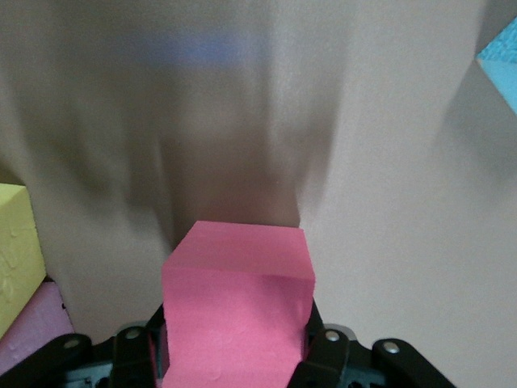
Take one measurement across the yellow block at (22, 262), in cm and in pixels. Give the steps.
Actual span ≈ 6.5 cm
Edges: (22, 186), (22, 309)
Apparent span = 309 − 186 = 123 px
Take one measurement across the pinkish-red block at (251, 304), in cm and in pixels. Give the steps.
Actual span ≈ 5.6 cm
Edges: (164, 304), (311, 304)
Apparent span = 311 − 164 = 147 px
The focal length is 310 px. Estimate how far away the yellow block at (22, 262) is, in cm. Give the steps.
Distance from the camera = focal length × actual span / apparent span = 310 × 6.5 / 123 = 16.4 cm
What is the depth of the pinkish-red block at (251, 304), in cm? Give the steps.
Distance from the camera = focal length × actual span / apparent span = 310 × 5.6 / 147 = 11.8 cm
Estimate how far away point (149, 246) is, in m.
0.177
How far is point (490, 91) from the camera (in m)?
0.148
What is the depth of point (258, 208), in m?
0.170
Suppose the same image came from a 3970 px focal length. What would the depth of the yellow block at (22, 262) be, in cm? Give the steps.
Distance from the camera = focal length × actual span / apparent span = 3970 × 6.5 / 123 = 209.8 cm
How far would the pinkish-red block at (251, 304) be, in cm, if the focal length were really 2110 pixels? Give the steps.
Distance from the camera = focal length × actual span / apparent span = 2110 × 5.6 / 147 = 80.4 cm
